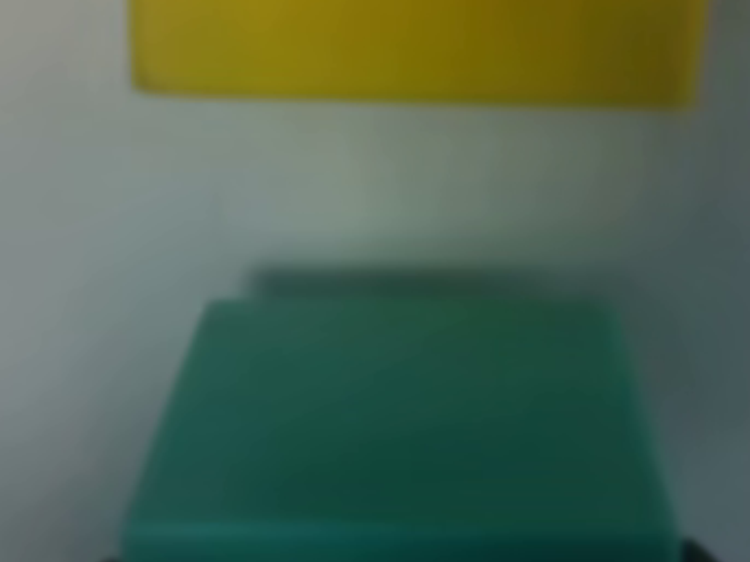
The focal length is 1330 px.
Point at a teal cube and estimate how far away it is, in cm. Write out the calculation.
Location: (401, 549)
Edge pixels: (123, 551), (678, 551)
Size in the image = 678 - 123 = 555 px
Actual size: about 4.2 cm
Depth = focal length * actual size / size in the image = 1330 * 4.2 / 555 = 10.1 cm
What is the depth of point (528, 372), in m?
0.122
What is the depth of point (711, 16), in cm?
13.0
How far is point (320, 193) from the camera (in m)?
0.136
